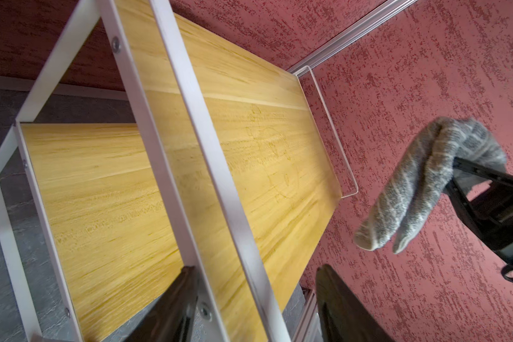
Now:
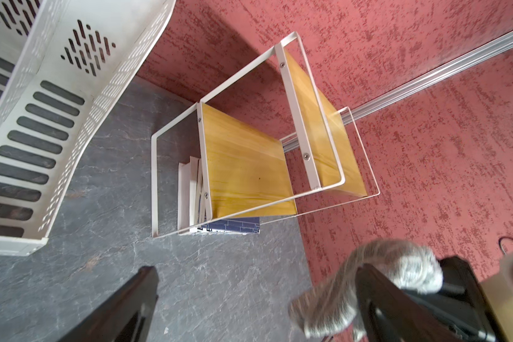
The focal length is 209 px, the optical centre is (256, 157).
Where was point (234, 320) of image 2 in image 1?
out of view
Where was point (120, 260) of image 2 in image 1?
out of view
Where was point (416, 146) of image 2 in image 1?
[393, 90]
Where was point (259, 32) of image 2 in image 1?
out of view
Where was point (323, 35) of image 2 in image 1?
out of view
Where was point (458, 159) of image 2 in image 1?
[440, 101]
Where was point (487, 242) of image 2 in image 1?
hidden
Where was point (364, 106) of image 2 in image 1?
[330, 43]
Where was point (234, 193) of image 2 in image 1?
[135, 266]
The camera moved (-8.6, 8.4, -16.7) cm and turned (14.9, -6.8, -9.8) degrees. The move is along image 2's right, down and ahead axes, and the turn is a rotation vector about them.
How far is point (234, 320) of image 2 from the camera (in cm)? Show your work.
In image 1: out of view, so can't triangulate
Depth ≈ 47.7 cm
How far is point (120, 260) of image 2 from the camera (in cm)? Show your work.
In image 1: out of view, so can't triangulate
Depth ≈ 34.2 cm
